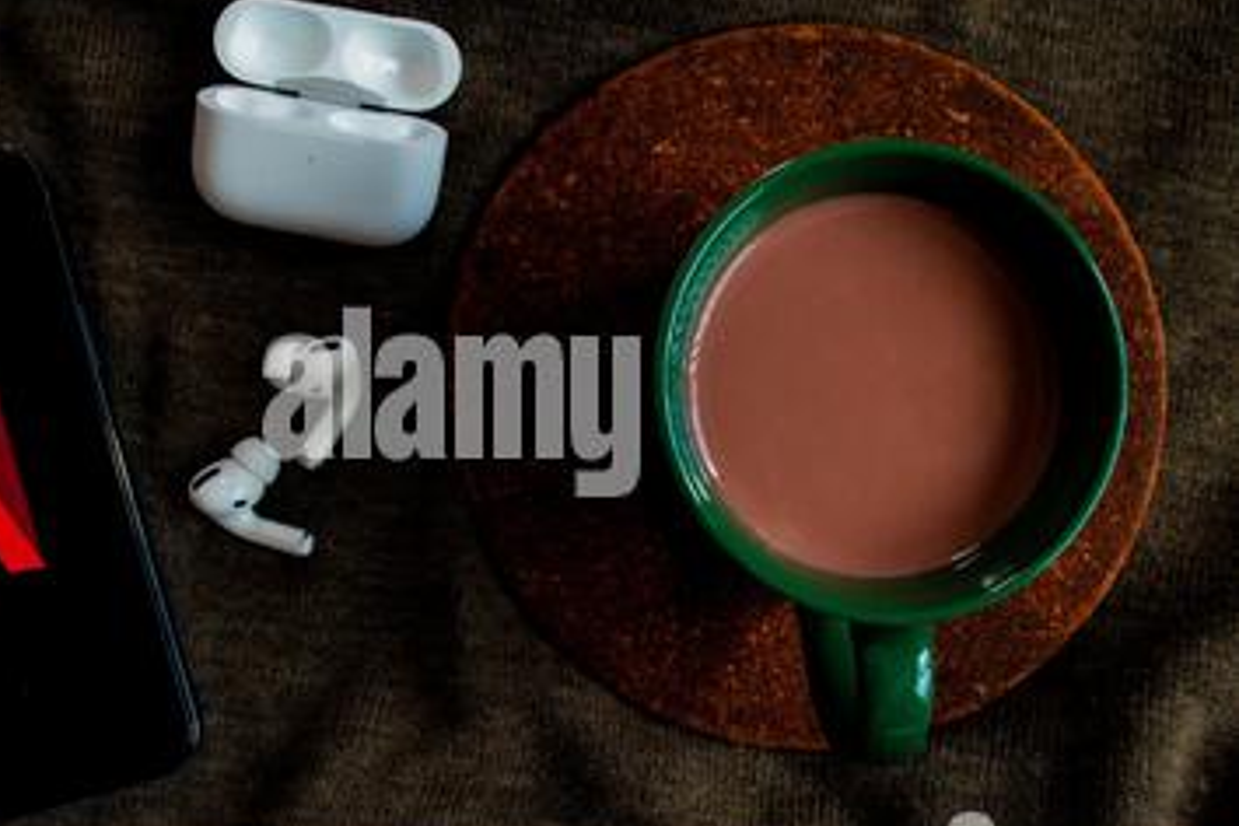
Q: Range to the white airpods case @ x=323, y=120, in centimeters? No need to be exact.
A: approximately 61 centimeters
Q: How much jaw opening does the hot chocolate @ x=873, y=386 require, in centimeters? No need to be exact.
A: approximately 8 centimeters
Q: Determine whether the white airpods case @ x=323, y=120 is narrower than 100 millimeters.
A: yes
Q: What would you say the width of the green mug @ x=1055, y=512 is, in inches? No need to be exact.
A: approximately 4 inches
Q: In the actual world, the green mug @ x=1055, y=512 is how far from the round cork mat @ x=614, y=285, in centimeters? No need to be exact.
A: approximately 12 centimeters
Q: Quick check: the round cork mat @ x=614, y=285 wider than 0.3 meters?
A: no
